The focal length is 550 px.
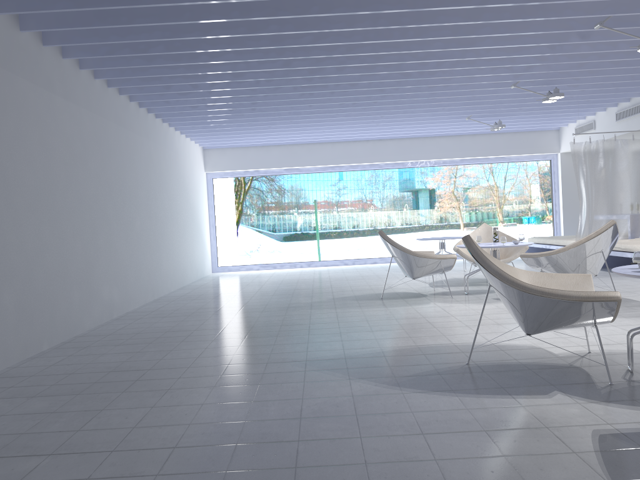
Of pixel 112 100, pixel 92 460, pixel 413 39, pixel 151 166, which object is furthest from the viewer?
pixel 151 166

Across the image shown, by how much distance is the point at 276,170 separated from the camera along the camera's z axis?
11037 mm

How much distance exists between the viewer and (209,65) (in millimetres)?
5608

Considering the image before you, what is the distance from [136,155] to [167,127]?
1.63 metres

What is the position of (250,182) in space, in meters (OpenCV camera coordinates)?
(-1.58, -1.32, 12.68)

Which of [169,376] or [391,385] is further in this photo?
[169,376]

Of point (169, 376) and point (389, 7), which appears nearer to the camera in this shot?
point (169, 376)

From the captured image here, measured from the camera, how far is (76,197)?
5.04 meters

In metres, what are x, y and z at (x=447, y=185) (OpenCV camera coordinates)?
(2.91, -1.24, 12.69)

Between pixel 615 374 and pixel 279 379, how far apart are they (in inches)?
70.6

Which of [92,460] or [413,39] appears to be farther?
[413,39]

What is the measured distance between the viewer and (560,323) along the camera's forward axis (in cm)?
282

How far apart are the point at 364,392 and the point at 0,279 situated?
2.64 m

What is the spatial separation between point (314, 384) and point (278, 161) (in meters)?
8.26

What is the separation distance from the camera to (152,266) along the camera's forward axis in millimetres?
7206

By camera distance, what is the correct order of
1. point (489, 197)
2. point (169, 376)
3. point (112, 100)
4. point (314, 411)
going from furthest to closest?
point (489, 197) > point (112, 100) > point (169, 376) > point (314, 411)

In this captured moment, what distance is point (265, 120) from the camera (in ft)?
27.6

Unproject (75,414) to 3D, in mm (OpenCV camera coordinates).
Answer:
(-1199, 856, 2716)

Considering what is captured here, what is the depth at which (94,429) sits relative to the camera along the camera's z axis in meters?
2.49

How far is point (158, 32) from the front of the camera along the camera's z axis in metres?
4.56

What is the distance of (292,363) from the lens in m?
3.49

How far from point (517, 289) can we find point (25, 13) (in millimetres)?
3738

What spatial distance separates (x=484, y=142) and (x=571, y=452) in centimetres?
959
